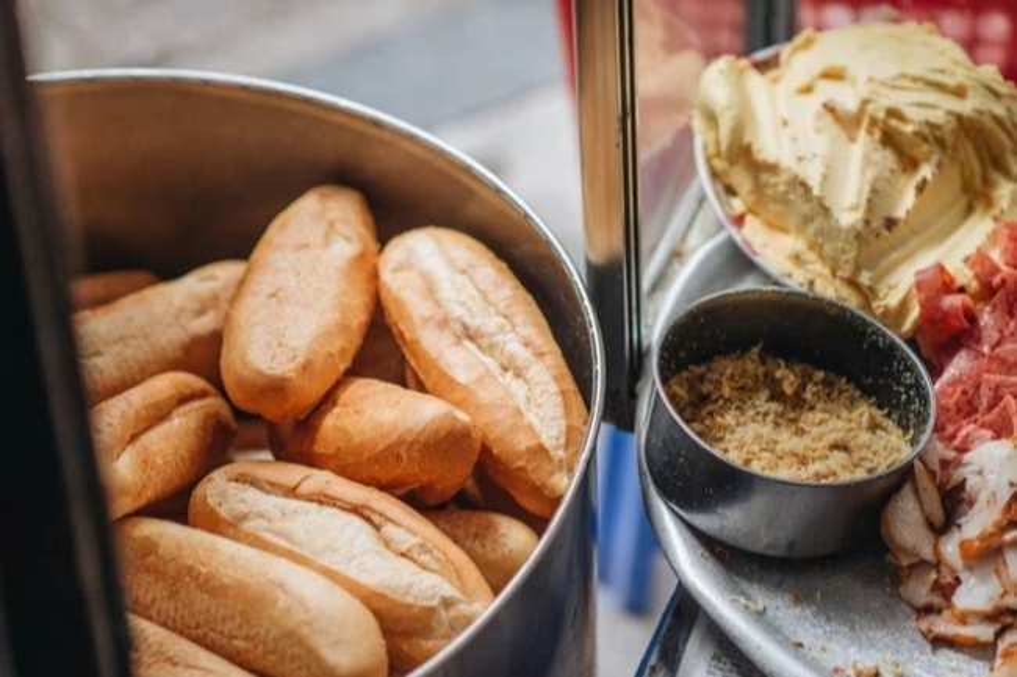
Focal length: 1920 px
Would a 9.7 centimetres slot accommodate the small metal bowl @ (762, 494) widthwise? Return a boolean.
=> false
Please tell me how long the bowl rim @ (836, 308) is. Spell it out.
=> fifteen centimetres
At what distance from the camera does the small metal bowl @ (762, 494) appear? Spell it out.
=> ninety-three centimetres
